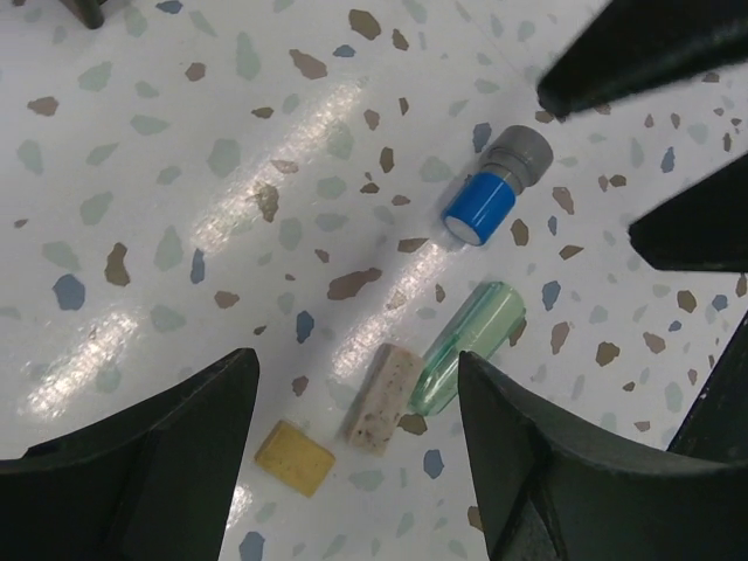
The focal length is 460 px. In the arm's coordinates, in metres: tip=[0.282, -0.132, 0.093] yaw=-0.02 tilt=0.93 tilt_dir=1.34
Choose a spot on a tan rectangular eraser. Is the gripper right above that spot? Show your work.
Tan rectangular eraser: pixel (289, 455)
Spot straight below the gripper: (315, 340)
Offset right in the image ≈ -0.013 m
Offset up in the image ≈ -0.052 m
Image right, in the arm's axes = (cos(yaw), sin(yaw)) = (cos(-0.02), sin(-0.02)) = (1.000, -0.020)
Image up, in the arm's axes = (-sin(yaw), cos(yaw)) = (0.020, 1.000)
Move = offset right · image right + offset up · image up = -0.013 · (1.000, -0.020) + (-0.052) · (0.020, 1.000) = (-0.014, -0.052) m
Target = tip + move = (0.282, -0.132) + (-0.014, -0.052) = (0.268, -0.184) m
Length of the move = √((-0.014)² + (-0.052)²) = 0.054 m
Lined up (within 0.02 m)? 0.054 ≥ 0.02, so no
